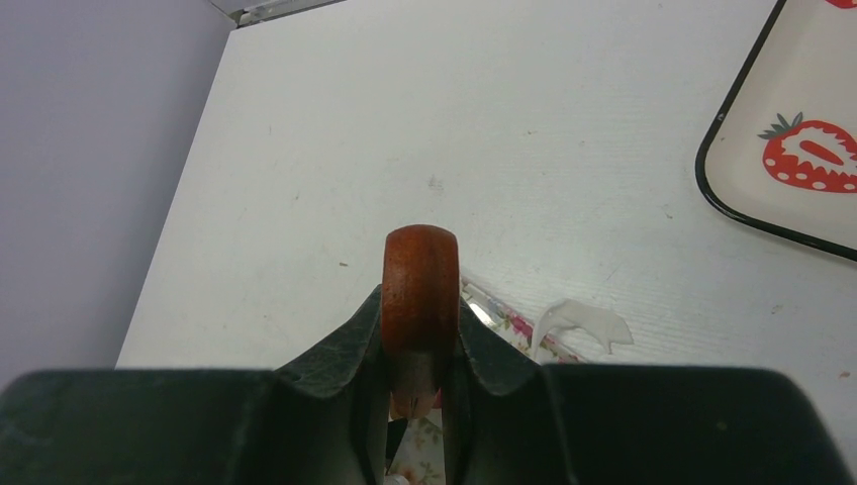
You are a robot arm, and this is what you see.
Operator: Suppose a robot must pull the white strawberry tray at pixel (777, 151), not push it, so it lines up with the image centre. Which side of the white strawberry tray at pixel (777, 151) should the gripper hold, left or right?
Robot: left
Operator: Scanning this image left to right, as in English, would you reach the white strawberry tray at pixel (777, 151) before or after the centre?
Robot: after
